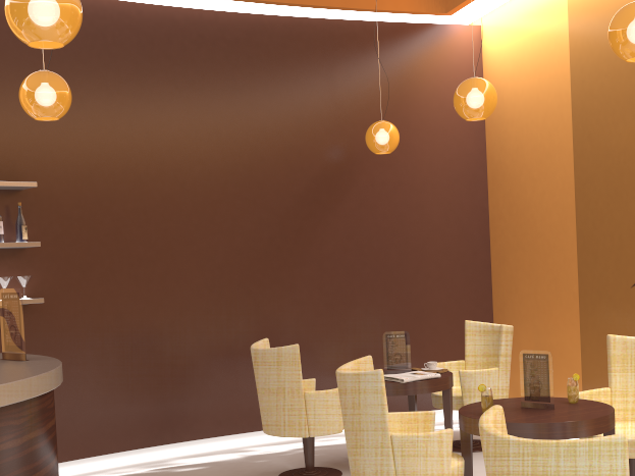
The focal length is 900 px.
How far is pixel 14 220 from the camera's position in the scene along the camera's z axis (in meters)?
6.94

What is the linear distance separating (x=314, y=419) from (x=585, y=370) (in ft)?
8.01

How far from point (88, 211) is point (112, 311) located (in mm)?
830

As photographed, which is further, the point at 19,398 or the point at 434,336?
the point at 434,336

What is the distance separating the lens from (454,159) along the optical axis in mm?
8767

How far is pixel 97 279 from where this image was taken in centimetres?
733

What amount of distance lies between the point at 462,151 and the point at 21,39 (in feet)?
18.9

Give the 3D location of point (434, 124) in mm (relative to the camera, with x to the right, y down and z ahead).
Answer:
(1124, -1079, 8721)

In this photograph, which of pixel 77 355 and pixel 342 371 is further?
pixel 77 355

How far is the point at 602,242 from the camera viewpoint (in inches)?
277

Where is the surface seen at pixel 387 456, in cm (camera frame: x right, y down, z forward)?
(36, 113, 461)

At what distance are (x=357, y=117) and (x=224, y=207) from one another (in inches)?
61.0

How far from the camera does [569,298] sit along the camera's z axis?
752 centimetres

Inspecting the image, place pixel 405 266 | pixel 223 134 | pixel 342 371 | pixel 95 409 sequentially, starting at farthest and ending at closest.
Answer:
1. pixel 405 266
2. pixel 223 134
3. pixel 95 409
4. pixel 342 371

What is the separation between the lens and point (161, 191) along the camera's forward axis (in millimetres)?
7668

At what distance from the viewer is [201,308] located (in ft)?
25.6

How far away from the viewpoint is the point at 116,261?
7427mm

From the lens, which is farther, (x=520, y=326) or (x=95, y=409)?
(x=520, y=326)

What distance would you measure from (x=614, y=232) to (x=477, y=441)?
204 centimetres

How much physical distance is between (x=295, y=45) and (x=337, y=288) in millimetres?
2238

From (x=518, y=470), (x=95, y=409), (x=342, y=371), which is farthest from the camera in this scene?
(x=95, y=409)

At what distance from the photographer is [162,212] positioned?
25.1 feet

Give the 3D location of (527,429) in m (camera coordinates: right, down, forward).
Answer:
(1.11, 1.01, 4.70)
